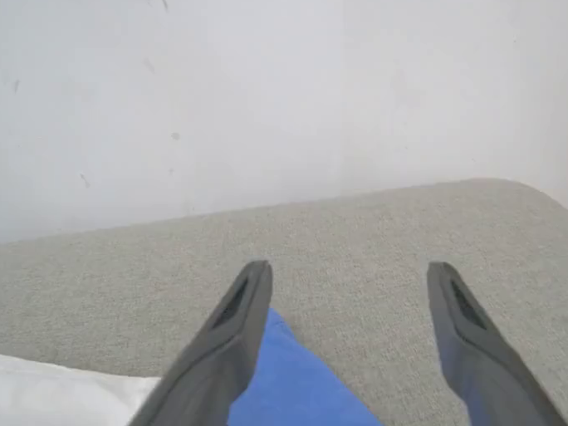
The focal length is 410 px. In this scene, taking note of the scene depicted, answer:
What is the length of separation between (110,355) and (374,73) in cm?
43.4

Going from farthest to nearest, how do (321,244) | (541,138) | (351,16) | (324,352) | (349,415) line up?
(541,138) → (351,16) → (321,244) → (324,352) → (349,415)

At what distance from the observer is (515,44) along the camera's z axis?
528 mm

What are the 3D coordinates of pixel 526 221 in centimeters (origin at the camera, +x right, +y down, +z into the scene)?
(25.2, 0.9, 39.5)

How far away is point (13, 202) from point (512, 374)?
25.38 inches

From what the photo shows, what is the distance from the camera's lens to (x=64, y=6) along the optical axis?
46.3cm

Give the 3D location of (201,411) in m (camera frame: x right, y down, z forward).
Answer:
(-0.014, 0.034, 0.072)

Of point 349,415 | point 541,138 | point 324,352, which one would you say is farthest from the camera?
point 541,138

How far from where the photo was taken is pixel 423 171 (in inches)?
24.59

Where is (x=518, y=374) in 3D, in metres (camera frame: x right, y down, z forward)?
(0.042, 0.030, 0.068)

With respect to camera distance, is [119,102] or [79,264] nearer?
[79,264]

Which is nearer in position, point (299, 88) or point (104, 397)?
point (104, 397)

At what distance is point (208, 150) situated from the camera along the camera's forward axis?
570 mm

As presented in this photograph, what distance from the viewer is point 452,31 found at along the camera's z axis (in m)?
0.510

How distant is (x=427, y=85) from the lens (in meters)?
0.547

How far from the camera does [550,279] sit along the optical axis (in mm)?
316

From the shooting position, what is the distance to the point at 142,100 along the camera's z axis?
0.524 m

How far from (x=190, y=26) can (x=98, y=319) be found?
32.9cm

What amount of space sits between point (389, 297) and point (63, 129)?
0.441 metres

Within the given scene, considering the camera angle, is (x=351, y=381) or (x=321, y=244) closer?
(x=351, y=381)

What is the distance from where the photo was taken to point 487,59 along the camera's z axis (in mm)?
536

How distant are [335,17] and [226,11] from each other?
12.5 cm

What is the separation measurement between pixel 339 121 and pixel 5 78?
1.267ft
